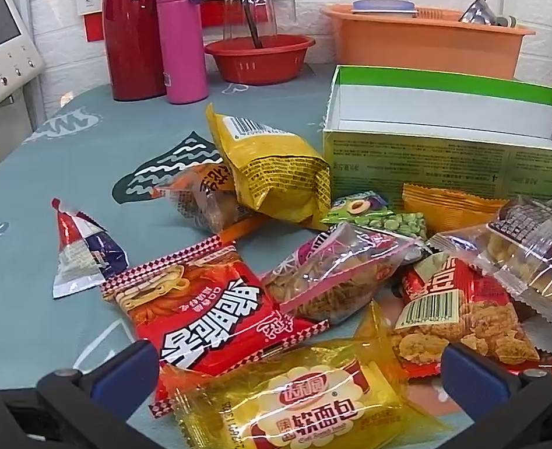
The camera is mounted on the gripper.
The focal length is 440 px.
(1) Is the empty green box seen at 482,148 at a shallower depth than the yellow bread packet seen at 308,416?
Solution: Nope
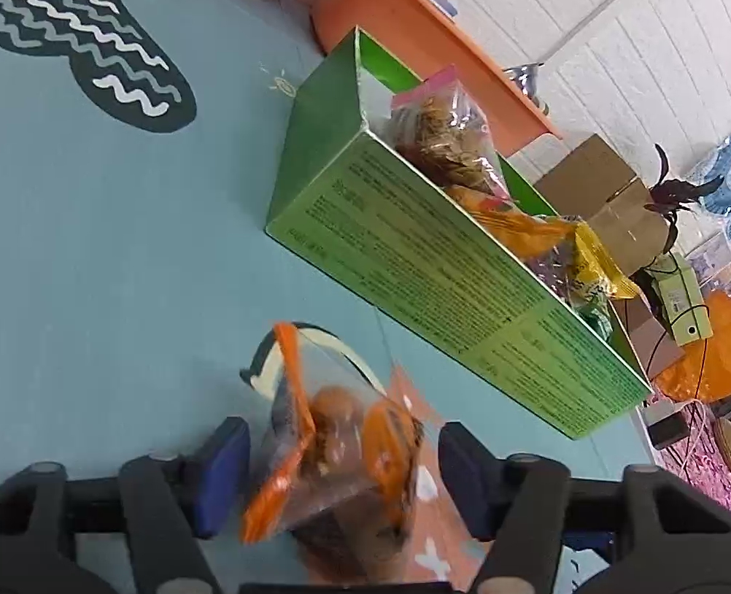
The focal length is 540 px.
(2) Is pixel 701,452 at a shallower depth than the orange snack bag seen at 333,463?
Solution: Nope
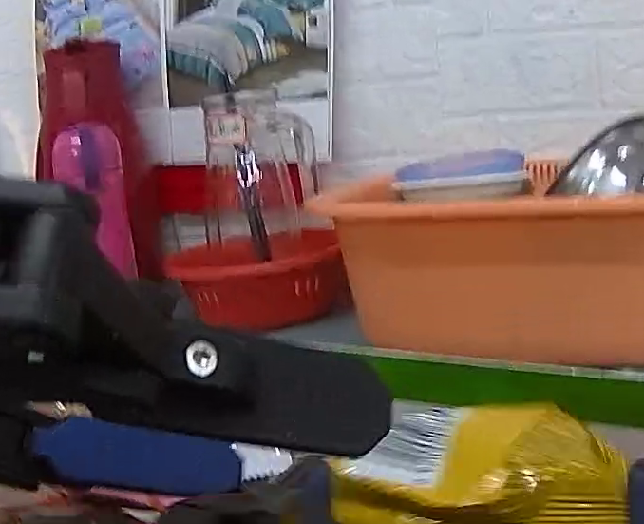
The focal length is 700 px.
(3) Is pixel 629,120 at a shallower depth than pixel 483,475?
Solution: Nope
